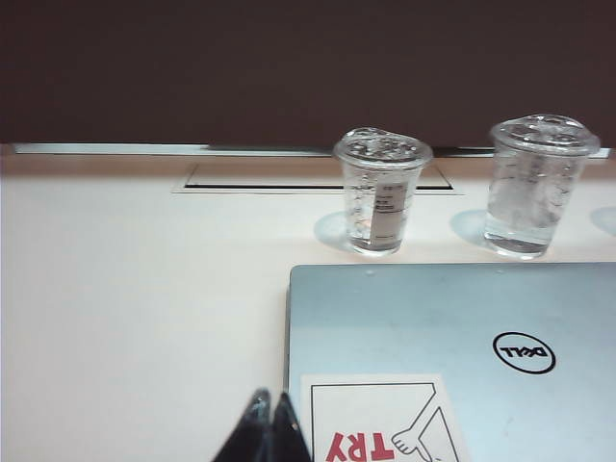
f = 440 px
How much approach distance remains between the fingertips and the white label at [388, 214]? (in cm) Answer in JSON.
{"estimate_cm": 31.4}
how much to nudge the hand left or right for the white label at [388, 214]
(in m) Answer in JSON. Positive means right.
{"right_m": 0.076}
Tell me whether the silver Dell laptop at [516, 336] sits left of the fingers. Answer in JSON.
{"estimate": false}
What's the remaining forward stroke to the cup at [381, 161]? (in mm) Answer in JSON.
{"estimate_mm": 320}
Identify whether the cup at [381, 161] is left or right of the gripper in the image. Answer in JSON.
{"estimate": "right"}
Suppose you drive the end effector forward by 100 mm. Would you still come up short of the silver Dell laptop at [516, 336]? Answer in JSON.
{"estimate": true}
